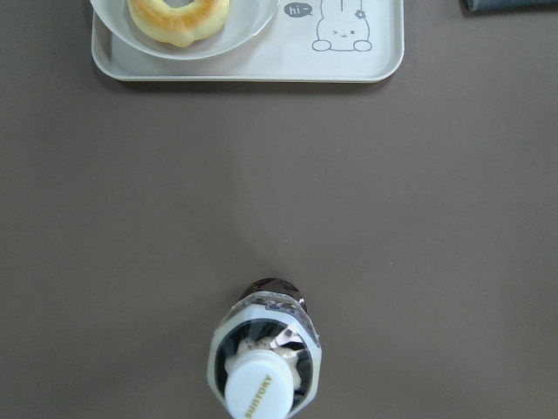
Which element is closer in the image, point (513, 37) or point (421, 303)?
point (421, 303)

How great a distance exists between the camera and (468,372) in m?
0.377

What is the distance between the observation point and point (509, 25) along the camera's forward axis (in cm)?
40.9

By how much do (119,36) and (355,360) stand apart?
37.7 cm

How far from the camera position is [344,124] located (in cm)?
40.0

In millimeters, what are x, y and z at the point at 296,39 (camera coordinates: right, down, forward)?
(16, -170, 406)

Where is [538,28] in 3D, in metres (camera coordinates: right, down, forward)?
(0.264, -0.184, 0.409)

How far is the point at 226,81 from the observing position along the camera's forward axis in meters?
0.403

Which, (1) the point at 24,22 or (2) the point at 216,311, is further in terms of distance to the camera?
(1) the point at 24,22

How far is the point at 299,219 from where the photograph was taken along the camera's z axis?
1.282 feet

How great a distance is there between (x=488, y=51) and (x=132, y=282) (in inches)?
16.55

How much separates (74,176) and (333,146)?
256mm

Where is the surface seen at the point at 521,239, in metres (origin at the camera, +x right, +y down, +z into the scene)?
(0.234, 0.030, 0.389)

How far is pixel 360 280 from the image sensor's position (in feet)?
1.264

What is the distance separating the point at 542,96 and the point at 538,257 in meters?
0.161

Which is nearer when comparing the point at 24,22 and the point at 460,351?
the point at 460,351

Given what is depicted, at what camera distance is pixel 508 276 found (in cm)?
38.6

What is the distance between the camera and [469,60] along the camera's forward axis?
406mm

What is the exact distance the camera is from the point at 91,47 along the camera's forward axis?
0.406 meters

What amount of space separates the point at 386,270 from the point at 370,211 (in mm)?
58

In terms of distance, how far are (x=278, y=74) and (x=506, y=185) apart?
0.816 ft
